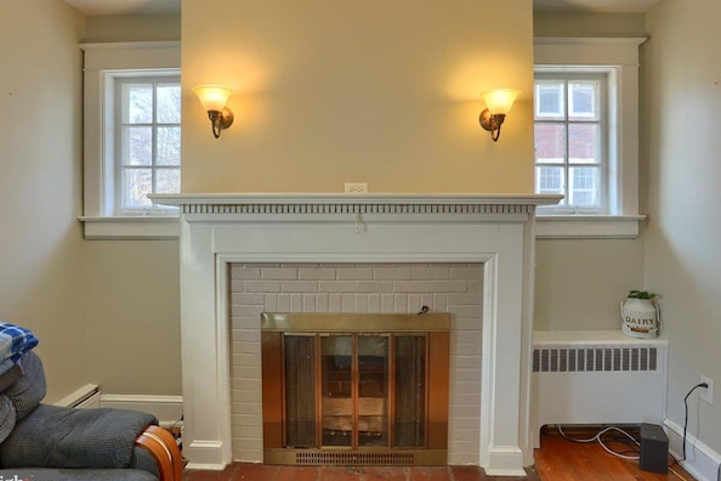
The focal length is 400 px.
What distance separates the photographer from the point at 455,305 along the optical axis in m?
1.89

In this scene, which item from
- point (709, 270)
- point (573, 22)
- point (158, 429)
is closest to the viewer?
point (158, 429)

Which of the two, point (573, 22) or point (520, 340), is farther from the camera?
point (573, 22)

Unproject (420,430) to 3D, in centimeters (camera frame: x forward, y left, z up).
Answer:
(192, -29, -92)

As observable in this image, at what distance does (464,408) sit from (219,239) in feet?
4.64

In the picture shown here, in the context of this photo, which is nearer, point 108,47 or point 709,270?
point 709,270

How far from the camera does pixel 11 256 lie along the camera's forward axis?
1846 mm

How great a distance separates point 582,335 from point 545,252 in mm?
487

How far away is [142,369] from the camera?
2.29 m

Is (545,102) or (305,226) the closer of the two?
(305,226)

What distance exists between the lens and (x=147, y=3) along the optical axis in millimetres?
2121

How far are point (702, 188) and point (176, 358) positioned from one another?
9.30 feet

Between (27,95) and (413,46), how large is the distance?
1.86 m

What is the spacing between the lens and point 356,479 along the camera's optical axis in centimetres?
182

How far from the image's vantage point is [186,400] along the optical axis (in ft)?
6.27

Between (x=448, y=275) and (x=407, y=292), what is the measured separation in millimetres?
211

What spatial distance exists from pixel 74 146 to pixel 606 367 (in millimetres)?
3096

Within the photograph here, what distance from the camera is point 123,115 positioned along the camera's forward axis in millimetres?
2320

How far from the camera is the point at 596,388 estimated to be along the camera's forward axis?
2.08 m

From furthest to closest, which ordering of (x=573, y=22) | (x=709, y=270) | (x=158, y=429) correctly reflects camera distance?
(x=573, y=22), (x=709, y=270), (x=158, y=429)

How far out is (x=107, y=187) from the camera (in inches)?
89.6

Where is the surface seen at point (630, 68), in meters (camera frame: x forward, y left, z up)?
(2.18, -1.49, 0.95)

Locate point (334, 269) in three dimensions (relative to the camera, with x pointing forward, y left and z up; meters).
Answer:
(1.89, 0.12, -0.14)
